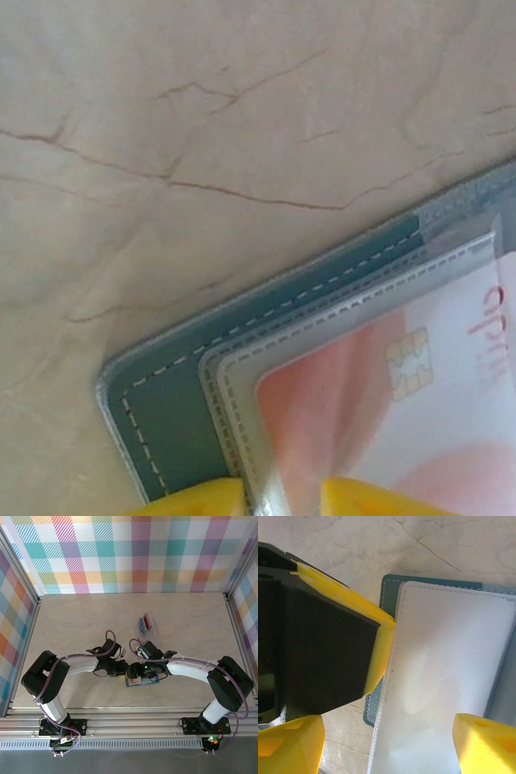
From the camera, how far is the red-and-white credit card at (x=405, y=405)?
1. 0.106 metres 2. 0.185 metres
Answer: 1
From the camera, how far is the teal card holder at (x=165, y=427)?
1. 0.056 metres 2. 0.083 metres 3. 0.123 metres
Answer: 2
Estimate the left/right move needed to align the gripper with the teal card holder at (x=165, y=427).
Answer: left by 0.016 metres
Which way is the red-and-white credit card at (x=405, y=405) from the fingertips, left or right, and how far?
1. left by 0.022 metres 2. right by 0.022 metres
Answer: 2
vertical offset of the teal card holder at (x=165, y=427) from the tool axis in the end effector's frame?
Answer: up by 0.018 metres
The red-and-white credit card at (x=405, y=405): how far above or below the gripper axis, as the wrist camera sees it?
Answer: up by 0.007 metres
